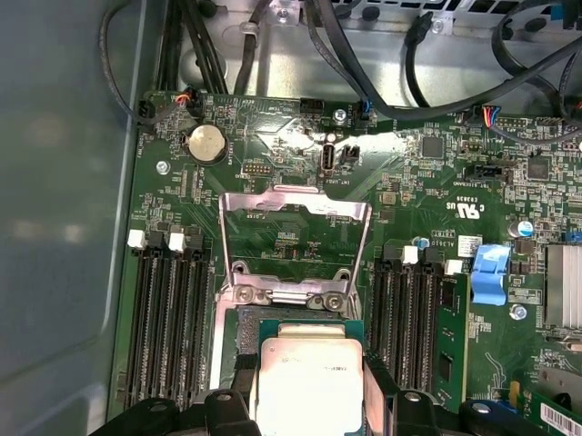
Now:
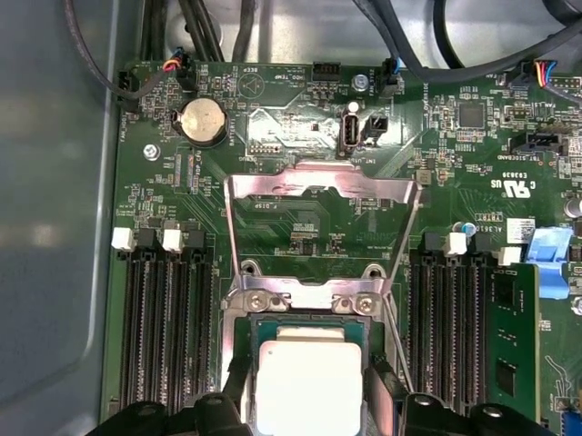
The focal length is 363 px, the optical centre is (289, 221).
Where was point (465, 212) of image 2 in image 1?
[423, 228]
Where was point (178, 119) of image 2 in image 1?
[186, 141]
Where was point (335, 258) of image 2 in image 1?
[311, 262]
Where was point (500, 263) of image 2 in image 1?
[446, 273]
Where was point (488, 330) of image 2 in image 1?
[436, 328]
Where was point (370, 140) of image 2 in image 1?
[346, 165]
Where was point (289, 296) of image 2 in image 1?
[271, 292]
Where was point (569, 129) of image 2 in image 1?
[515, 162]
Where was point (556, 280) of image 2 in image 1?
[496, 289]
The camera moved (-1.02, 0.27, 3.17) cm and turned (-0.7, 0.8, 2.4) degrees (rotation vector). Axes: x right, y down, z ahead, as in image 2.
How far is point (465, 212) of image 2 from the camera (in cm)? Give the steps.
Same point in image 1: (423, 228)
Lens distortion: small
Corrected for the turn = (423, 228) rotated by (0.7, -0.8, -2.4) degrees = (417, 218)
Parallax in x = 417 - 465 = -48 px
Pixels from centre = 417 - 289 = 128 px
Depth = (focal length × move right - pixels from centre × move ahead) / parallax = (363 × (-1.02) - 128 × 3.17) / (-48) = (-370.26 - 405.76) / (-48) = -776.02 / (-48) = 16.2 cm
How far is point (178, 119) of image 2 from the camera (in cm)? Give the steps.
Same point in image 1: (186, 141)
Lens distortion: small
Corrected for the turn = (186, 141) rotated by (0.7, -0.8, -2.4) degrees = (177, 141)
Parallax in y = 141 - 119 = 22 px
Pixels from centre = 141 - 221 = -80 px
Depth = (focal length × move down - pixels from centre × move ahead) / parallax = (363 × 0.27 - (-80) × 3.17) / 22 = (98.01 - (-253.6)) / 22 = 351.61 / 22 = 16.0 cm
